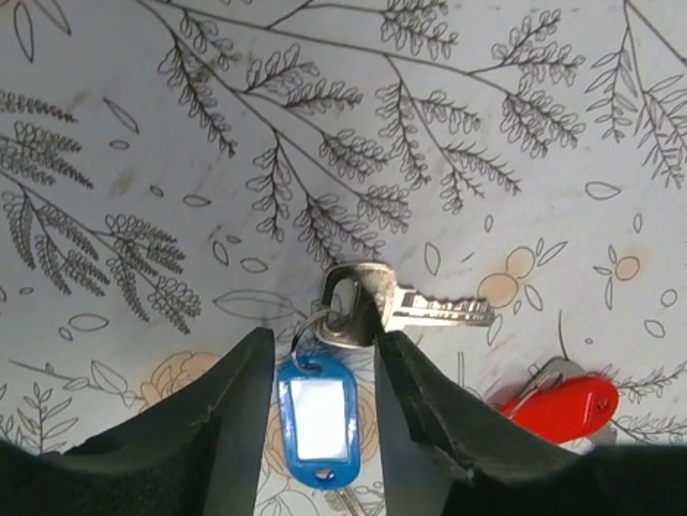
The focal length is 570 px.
Can you tell me whether the spot at (299,74) or the blue key seen at (320,418) is closer to the camera?
(A) the spot at (299,74)
(B) the blue key seen at (320,418)
=> A
How far does the camera sit from the spot at (147,175)?
(A) 0.033m
(B) 0.243m
(C) 0.064m
(D) 0.125m
=> D
Are the camera and the spot at (281,244) separated by more than 0.3m?
(A) Yes
(B) No
=> B
Which of the spot at (476,163) and the spot at (667,383) is the camera farther from?
(A) the spot at (476,163)
(B) the spot at (667,383)
=> B
In the actual world, the spot at (281,244) is how far from the spot at (476,163)?
(A) 0.053m
(B) 0.013m
(C) 0.026m
=> A
How far are the blue key seen at (320,418) and the spot at (667,383) from each other?
(A) 0.525m
(B) 1.080m
(C) 0.124m
(D) 0.255m
=> C
